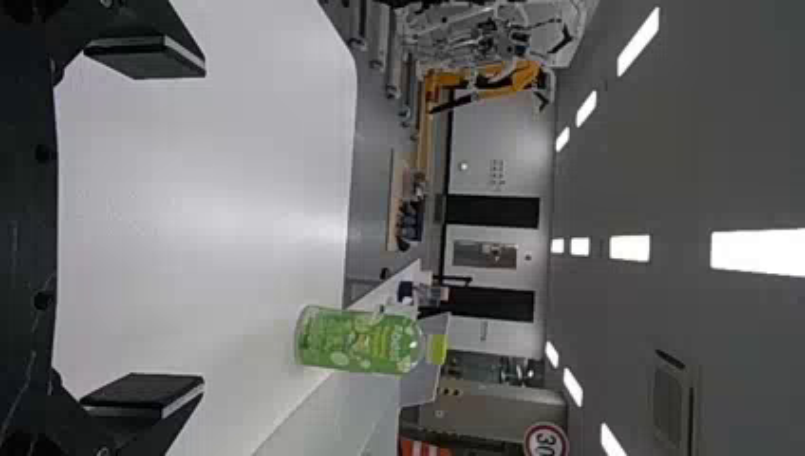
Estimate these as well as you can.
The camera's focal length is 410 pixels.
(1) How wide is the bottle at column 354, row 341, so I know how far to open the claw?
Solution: 2 inches.
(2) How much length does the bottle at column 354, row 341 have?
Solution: 6 inches.
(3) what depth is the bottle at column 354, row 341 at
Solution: 16 inches.
